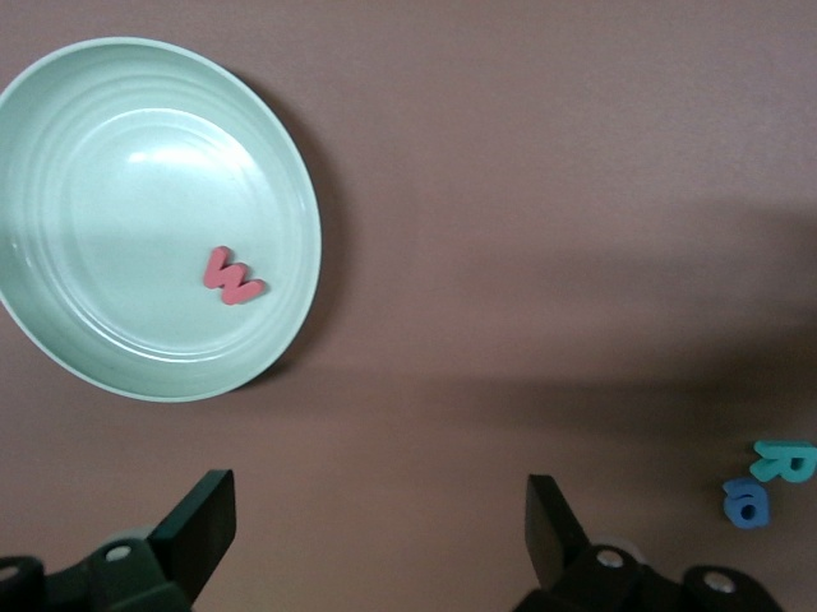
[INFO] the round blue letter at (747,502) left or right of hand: Right
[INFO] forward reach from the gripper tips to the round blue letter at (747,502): 147 millimeters
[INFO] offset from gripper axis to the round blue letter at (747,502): 226 millimeters right and 75 millimeters down
